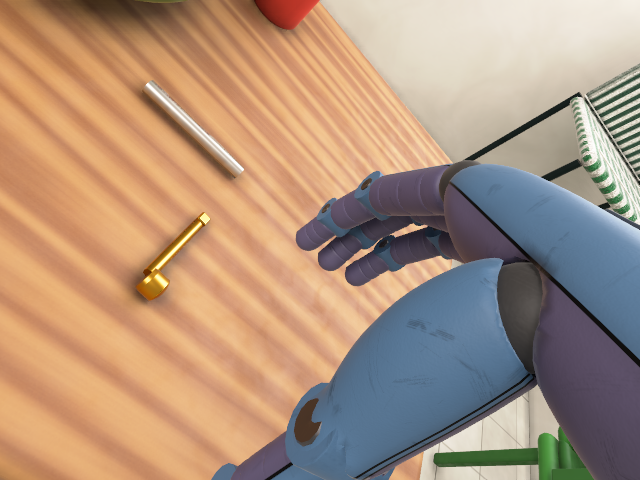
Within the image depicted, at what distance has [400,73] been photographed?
252.4cm

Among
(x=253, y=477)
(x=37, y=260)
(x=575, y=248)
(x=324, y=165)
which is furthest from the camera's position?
(x=324, y=165)

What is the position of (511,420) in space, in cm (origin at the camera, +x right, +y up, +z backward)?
(100.8, -95.0, -225.2)

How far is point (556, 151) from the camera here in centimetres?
253.7

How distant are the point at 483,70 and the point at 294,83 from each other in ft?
6.697

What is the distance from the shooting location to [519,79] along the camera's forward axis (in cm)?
234.0

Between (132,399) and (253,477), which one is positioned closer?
(253,477)

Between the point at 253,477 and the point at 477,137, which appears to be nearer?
the point at 253,477

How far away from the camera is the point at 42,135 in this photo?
1.286 ft

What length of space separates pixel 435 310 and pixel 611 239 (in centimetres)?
3.4

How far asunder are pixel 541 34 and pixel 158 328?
8.053 feet

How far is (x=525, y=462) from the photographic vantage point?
4.859ft

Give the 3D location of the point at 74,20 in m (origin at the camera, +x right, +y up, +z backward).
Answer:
(-0.265, 0.237, -0.461)

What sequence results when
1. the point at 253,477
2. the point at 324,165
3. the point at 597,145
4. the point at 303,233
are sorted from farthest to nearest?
the point at 597,145 > the point at 324,165 > the point at 303,233 > the point at 253,477

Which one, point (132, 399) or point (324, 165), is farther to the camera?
point (324, 165)

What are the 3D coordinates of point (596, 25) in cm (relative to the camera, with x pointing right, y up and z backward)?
(134.0, 103.9, -207.2)

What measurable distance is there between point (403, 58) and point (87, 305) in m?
2.464

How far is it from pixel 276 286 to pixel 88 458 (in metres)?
0.249

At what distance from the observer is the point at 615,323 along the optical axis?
0.212 feet

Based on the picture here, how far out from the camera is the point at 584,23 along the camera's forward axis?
208.2cm

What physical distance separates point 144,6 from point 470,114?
7.711 feet

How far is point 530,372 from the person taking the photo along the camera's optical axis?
8.4cm

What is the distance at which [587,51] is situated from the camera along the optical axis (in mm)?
2154
